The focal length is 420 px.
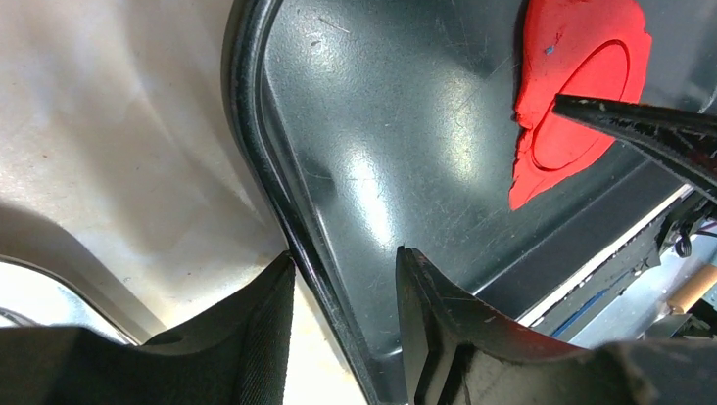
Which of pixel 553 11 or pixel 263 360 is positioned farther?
pixel 553 11

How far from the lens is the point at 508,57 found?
160 mm

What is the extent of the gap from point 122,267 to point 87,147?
0.04 metres

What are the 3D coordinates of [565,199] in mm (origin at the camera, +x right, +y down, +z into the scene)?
(130, -2, 267)

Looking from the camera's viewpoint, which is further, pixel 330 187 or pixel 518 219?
pixel 518 219

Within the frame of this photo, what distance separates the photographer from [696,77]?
0.914 feet

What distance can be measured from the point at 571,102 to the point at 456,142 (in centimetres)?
4.3

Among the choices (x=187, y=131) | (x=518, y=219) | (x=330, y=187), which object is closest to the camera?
(x=187, y=131)

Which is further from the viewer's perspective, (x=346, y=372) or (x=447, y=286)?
(x=346, y=372)

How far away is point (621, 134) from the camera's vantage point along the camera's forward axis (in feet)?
0.44

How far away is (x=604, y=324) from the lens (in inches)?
21.59

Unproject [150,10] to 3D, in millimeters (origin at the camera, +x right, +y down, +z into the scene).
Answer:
(-43, -40, 86)

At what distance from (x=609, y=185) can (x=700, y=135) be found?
0.20 meters

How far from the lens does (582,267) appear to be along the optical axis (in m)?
0.28

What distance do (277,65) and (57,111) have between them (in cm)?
5.0

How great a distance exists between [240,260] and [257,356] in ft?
0.23

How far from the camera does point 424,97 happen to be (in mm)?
146

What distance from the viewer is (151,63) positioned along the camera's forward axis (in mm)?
92

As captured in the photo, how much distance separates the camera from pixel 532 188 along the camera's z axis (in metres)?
0.23

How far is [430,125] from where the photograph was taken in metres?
0.15

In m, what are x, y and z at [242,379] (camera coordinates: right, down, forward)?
(-0.018, 0.027, 0.064)

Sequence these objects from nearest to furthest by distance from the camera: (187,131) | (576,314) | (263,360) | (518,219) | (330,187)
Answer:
(263,360) → (187,131) → (330,187) → (518,219) → (576,314)

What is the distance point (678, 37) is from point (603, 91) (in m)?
0.07
